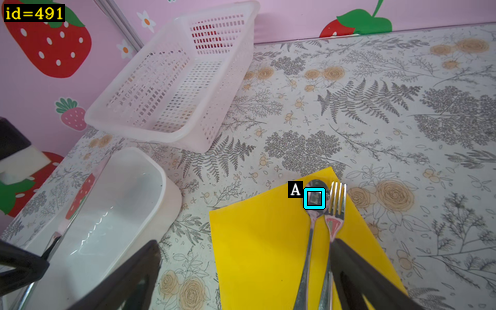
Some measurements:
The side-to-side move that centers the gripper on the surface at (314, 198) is ninety-three millimetres to the right.
